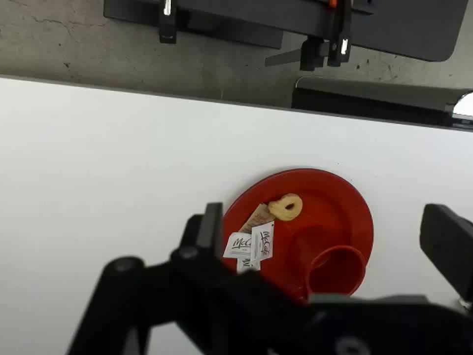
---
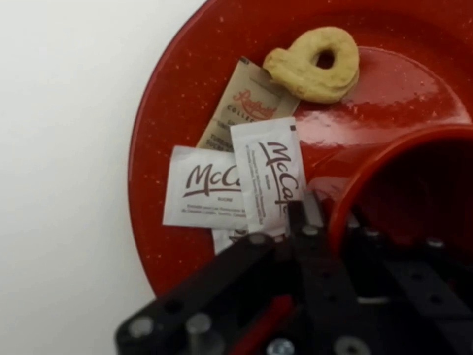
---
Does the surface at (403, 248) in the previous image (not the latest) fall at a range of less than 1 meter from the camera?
yes
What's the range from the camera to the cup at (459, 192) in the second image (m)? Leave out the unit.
0.184
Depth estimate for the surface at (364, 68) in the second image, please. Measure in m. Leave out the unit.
0.207
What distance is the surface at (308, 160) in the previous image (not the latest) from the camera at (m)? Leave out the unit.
0.531
